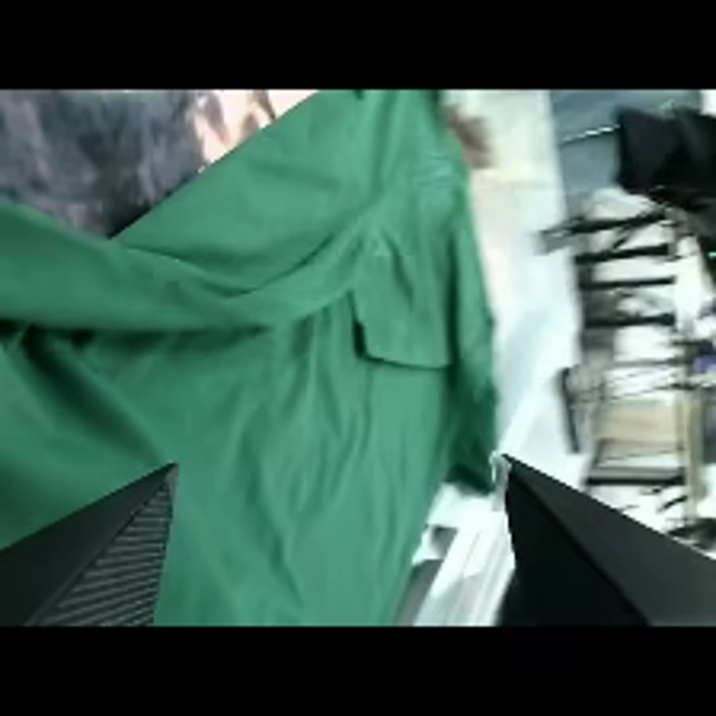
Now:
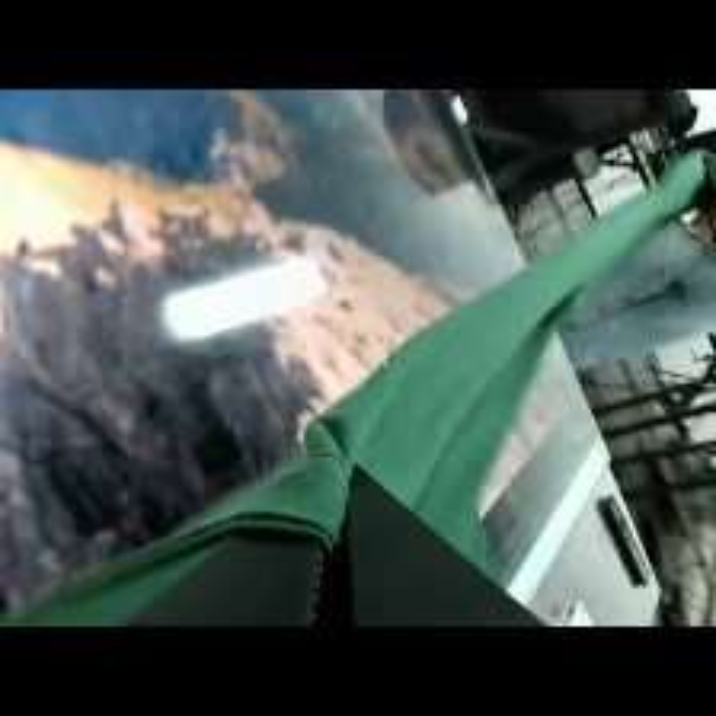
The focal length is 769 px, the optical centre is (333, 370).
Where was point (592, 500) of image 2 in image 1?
[554, 368]
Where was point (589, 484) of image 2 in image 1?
[553, 351]
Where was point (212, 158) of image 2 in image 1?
out of view
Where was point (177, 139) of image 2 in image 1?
out of view
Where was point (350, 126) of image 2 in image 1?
out of view
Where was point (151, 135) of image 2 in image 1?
out of view
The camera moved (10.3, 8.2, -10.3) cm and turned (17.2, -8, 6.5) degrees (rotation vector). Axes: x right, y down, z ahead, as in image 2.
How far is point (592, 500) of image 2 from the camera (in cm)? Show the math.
In image 1: (554, 368)
Lens distortion: small
Without the rotation = (554, 368) rotated by (-17.2, 8, -6.5) degrees = (701, 577)
Parallax in x = 701 - 592 = 109 px
Pixels from centre = 701 - 333 = 368 px
Depth = (focal length * move right - pixels from centre * move ahead) / parallax = (769 * 10.3 - 368 * (-10.3)) / 109 = (7920.7 - (-3790.4)) / 109 = 11711.1 / 109 = 107.4 cm
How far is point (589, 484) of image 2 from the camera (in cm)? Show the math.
In image 1: (553, 351)
Lens distortion: small
Without the rotation = (553, 351) rotated by (-17.2, 8, -6.5) degrees = (695, 558)
Parallax in x = 695 - 589 = 106 px
Pixels from centre = 695 - 333 = 362 px
Depth = (focal length * move right - pixels from centre * move ahead) / parallax = (769 * 10.3 - 362 * (-10.3)) / 106 = (7920.7 - (-3728.6)) / 106 = 11649.3 / 106 = 109.9 cm
